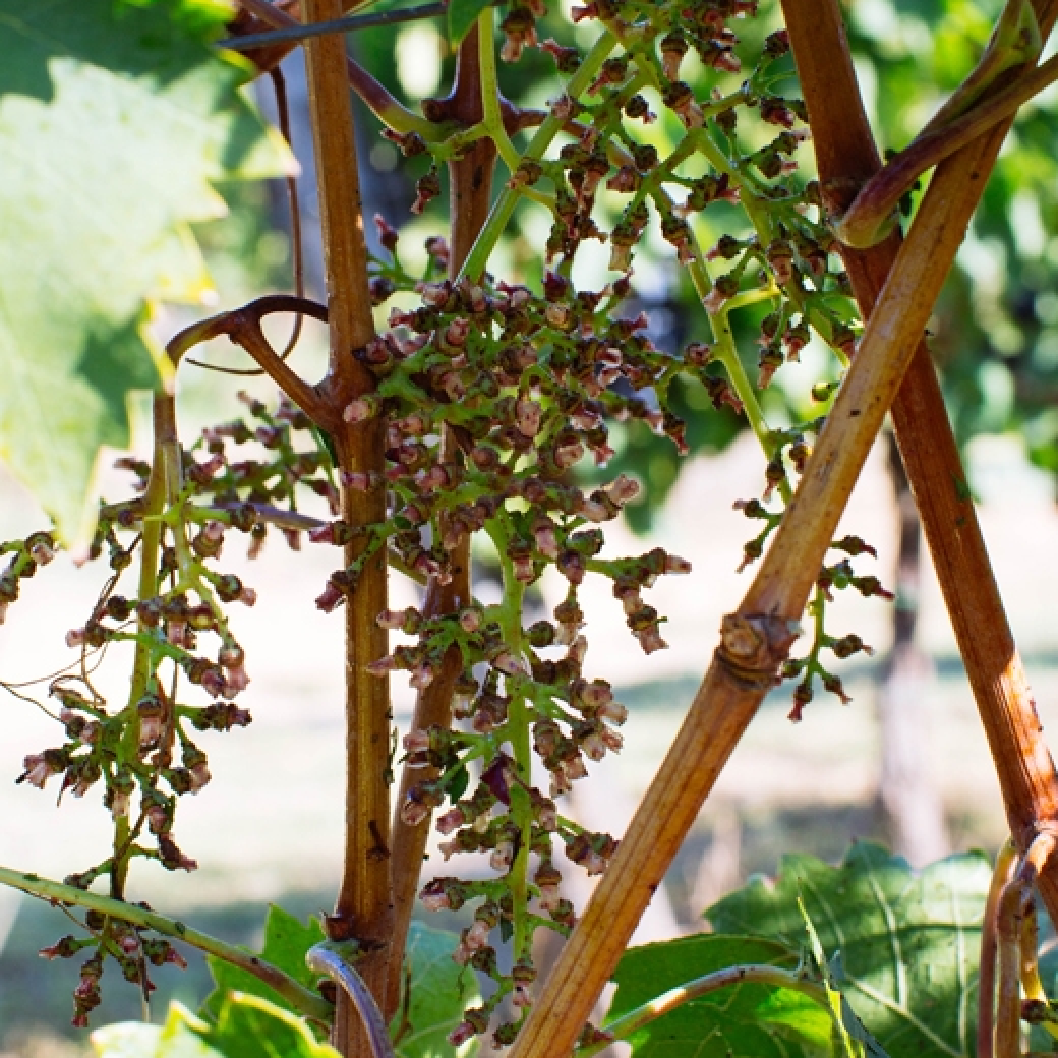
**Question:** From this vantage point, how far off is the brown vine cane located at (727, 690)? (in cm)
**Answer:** 44.2 centimeters

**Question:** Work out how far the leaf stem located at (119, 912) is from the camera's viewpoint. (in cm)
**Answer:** 47.4 centimeters

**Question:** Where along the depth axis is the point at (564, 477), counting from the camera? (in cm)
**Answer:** 46.6 centimeters

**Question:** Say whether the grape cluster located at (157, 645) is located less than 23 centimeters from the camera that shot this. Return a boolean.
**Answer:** False

